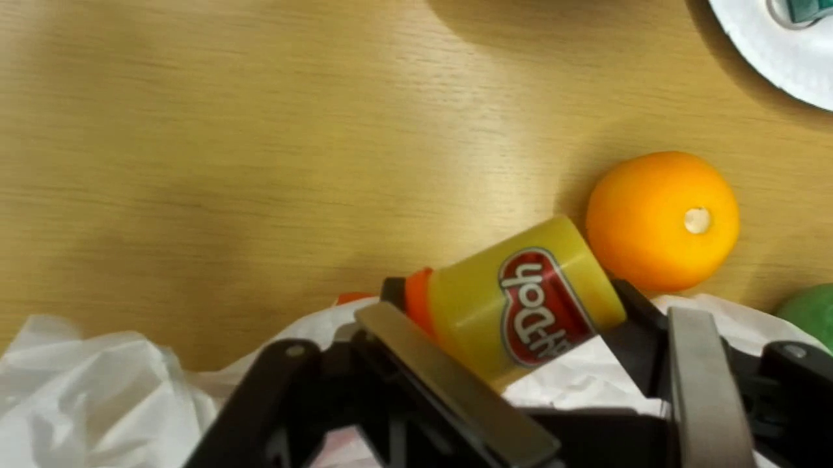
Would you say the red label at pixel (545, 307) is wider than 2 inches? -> no
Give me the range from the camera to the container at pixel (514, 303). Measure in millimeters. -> 136
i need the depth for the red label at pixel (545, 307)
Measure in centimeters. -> 13.4
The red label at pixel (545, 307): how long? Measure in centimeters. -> 3.2
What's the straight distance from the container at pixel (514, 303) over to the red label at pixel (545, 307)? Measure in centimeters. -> 0.8
